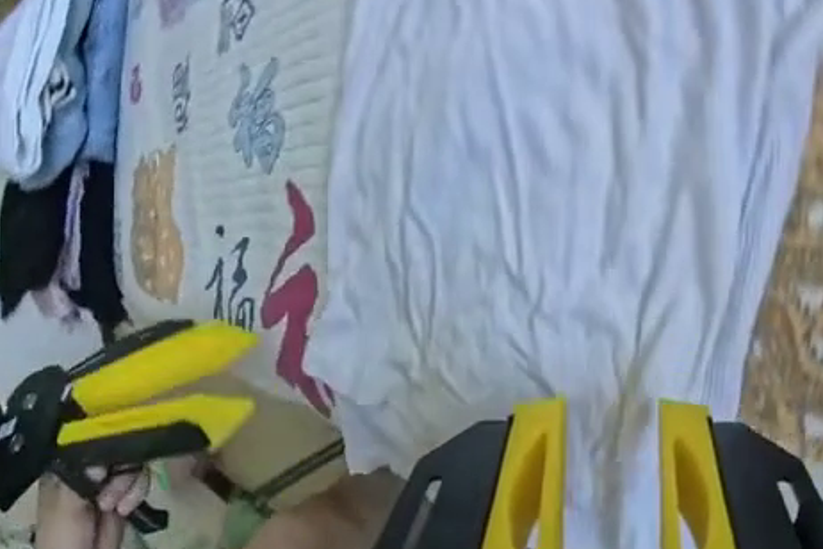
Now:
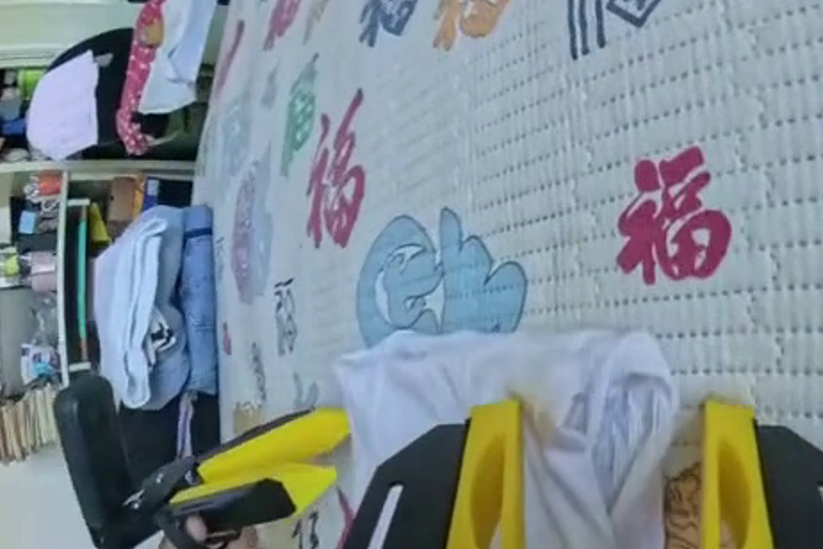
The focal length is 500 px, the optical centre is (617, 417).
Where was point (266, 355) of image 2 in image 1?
[196, 67]
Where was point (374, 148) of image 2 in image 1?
out of view
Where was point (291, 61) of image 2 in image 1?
out of view
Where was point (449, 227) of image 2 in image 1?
out of view
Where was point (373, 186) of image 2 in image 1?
out of view
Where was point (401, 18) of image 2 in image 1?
out of view
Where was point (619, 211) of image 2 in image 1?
out of view
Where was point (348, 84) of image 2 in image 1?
out of view
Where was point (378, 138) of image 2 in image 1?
out of view
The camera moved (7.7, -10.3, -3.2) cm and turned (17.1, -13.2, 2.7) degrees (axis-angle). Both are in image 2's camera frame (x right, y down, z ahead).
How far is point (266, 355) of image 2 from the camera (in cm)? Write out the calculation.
Same point in image 1: (196, 67)
Lens distortion: too large to triangulate
Depth ~ 41.4 cm
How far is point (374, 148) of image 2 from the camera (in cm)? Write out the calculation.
Same point in image 1: out of view, so can't triangulate
Depth ~ 25.2 cm
